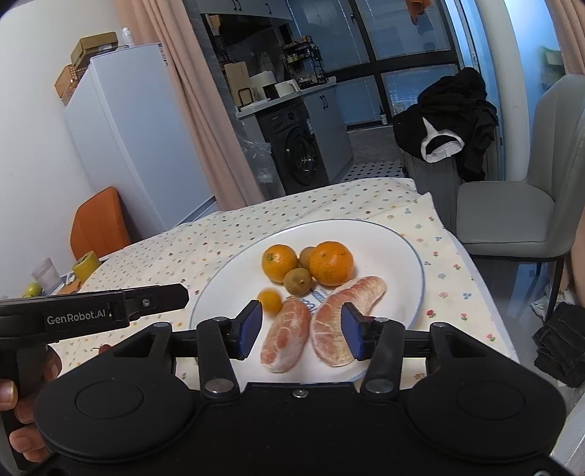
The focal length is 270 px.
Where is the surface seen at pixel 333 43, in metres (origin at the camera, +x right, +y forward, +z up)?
(0.326, 2.185, 1.985)

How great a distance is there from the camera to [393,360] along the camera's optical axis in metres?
0.068

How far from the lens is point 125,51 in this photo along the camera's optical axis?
2.548ft

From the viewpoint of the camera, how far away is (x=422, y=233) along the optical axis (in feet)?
0.943

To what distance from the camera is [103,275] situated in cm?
50.5

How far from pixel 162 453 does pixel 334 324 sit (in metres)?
0.176

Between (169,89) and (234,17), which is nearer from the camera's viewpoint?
(169,89)

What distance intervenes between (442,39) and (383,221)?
2.523 metres

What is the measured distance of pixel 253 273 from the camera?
296mm

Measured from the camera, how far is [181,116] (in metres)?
1.092

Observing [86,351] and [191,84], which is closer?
[86,351]

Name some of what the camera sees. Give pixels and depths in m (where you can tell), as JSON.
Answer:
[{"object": "orange chair", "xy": [97, 223], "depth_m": 1.055}, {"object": "yellow cup", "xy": [86, 264], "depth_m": 0.523}, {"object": "glass", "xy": [48, 275]}, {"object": "white plate", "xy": [399, 253], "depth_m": 0.229}, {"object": "small red fruit", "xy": [104, 348]}, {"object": "small kumquat", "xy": [270, 300], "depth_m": 0.244}]

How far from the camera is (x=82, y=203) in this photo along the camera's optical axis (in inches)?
44.29

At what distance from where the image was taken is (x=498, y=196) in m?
0.796

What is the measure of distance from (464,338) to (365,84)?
2.809 metres

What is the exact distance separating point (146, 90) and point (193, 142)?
0.348 m

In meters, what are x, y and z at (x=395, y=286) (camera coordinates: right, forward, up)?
(0.079, 0.217, -0.037)

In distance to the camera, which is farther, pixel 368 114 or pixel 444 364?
pixel 368 114
